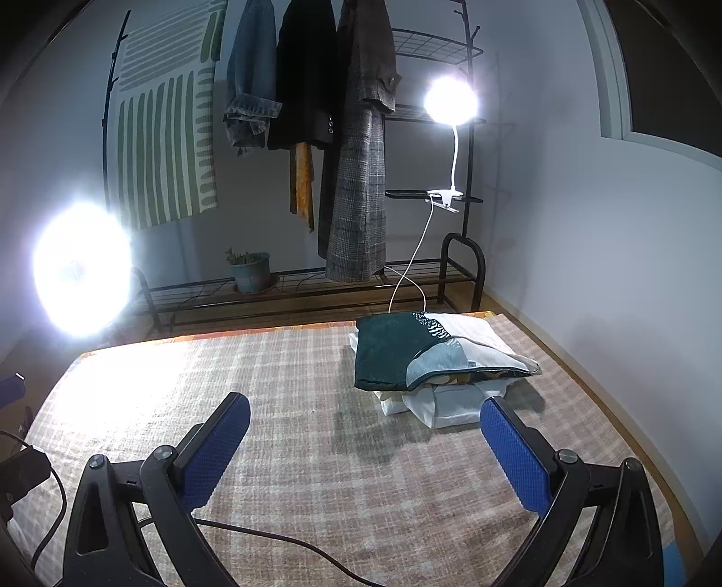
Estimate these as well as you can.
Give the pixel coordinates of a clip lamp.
(451, 99)
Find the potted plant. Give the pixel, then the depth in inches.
(251, 270), 34.4 inches
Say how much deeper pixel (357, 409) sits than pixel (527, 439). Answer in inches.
Approximately 11.9 inches
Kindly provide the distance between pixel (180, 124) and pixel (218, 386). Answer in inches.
Approximately 32.7 inches
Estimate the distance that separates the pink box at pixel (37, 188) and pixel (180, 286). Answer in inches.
Not in view
